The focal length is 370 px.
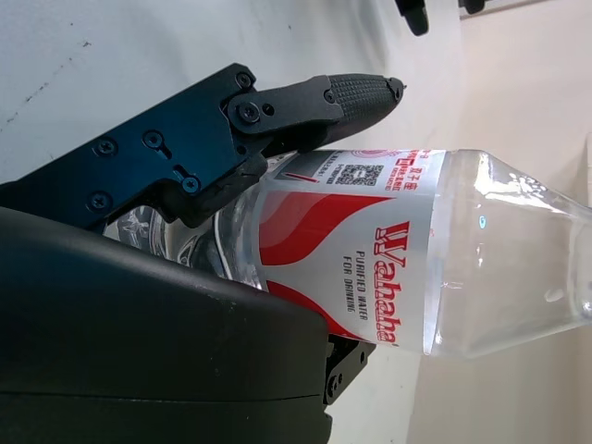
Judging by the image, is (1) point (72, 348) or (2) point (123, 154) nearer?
(1) point (72, 348)

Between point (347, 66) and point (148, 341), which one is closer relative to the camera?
point (148, 341)

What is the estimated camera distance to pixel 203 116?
0.08 metres

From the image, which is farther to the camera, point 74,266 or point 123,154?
point 123,154

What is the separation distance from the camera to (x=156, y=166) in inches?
2.86

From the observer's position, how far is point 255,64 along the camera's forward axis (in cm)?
21.8

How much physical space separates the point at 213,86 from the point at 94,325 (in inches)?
2.16

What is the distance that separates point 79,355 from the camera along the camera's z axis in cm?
4.9

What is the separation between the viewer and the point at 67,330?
49 millimetres

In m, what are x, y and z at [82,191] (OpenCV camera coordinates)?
(-0.041, -0.006, 0.066)

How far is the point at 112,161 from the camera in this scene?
0.227 feet

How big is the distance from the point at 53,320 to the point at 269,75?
0.689 ft

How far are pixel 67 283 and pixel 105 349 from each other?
1.1cm

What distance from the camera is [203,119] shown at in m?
0.08

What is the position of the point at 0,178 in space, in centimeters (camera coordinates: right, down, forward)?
(-9.7, -1.4, 11.5)

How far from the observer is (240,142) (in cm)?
8.4

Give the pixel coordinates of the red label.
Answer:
(355, 245)
